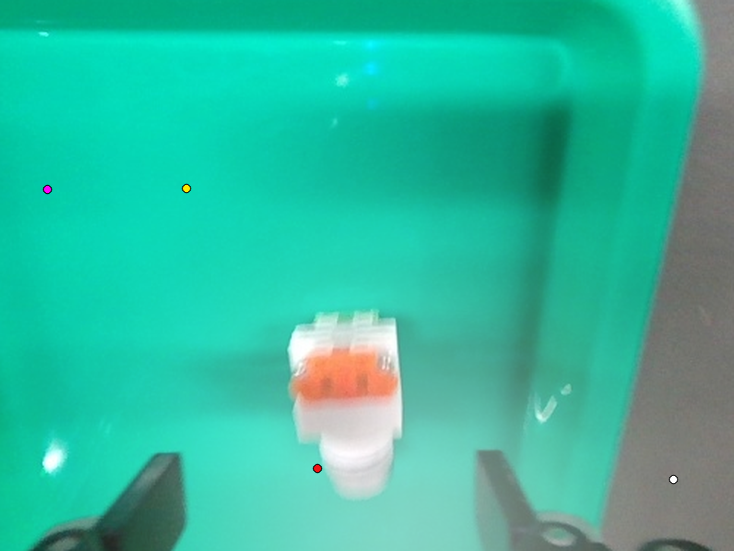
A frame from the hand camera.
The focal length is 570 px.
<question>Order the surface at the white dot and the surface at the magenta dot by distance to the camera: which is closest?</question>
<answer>The surface at the magenta dot</answer>
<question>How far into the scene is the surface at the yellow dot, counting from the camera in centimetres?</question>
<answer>Around 19.8 cm</answer>
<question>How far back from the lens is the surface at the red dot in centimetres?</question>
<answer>Around 24.7 cm</answer>
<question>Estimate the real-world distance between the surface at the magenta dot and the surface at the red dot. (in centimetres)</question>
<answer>Around 15.4 cm</answer>
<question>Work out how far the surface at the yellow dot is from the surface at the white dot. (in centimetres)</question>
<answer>Around 23.4 cm</answer>
